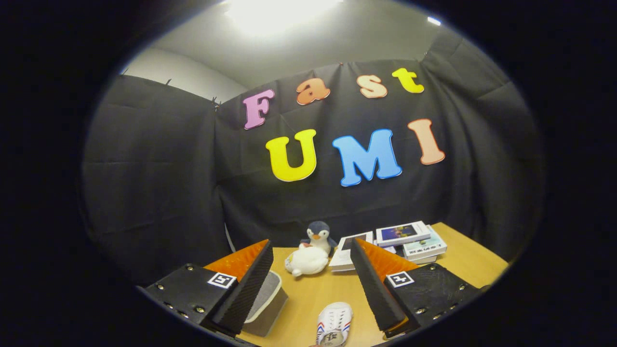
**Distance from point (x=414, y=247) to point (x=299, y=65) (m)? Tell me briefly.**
Straight-line distance, point (x=299, y=65) to point (x=414, y=247): 3.123 m.

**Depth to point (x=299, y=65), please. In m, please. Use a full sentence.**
In camera coordinates, point (x=299, y=65) has a depth of 2.068 m.

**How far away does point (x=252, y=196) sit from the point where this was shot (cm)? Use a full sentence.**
The camera is separated from point (x=252, y=196) by 100.9 cm.

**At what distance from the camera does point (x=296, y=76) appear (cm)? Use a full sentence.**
Relative to the camera, point (x=296, y=76) sits at a depth of 96.8 cm.

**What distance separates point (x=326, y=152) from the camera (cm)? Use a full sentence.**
From the viewpoint of this photo, point (x=326, y=152) is 88.1 cm away.

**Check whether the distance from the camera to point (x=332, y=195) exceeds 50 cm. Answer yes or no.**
Yes.

